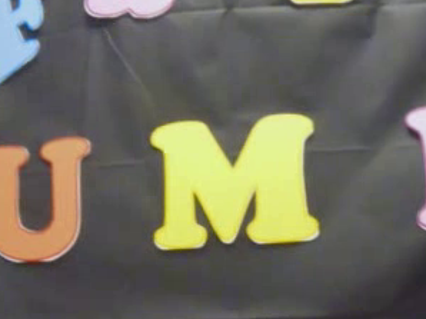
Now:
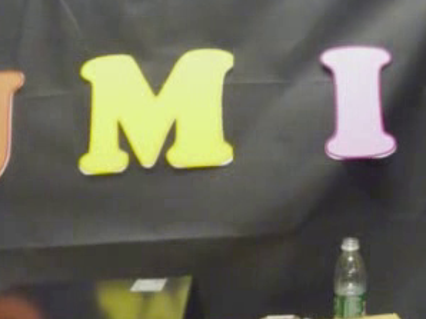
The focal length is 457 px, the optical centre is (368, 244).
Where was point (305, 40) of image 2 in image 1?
[387, 101]
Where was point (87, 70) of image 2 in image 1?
[158, 138]
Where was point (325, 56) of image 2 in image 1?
[410, 118]
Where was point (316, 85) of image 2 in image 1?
[403, 150]
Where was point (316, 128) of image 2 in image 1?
[406, 197]
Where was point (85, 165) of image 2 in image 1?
[160, 239]
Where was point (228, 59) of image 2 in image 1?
[307, 124]
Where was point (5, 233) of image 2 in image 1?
[78, 307]
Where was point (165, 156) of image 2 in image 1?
[245, 231]
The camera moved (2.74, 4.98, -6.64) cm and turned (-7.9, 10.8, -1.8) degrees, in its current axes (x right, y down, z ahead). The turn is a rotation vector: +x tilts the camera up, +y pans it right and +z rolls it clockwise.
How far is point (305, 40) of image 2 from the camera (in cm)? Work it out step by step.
Same point in image 1: (387, 101)
Lens distortion: too large to triangulate
Depth by eye ≈ 97.8 cm
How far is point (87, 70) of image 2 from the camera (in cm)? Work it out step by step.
Same point in image 1: (158, 138)
Lens distortion: too large to triangulate
Depth by eye ≈ 83.0 cm
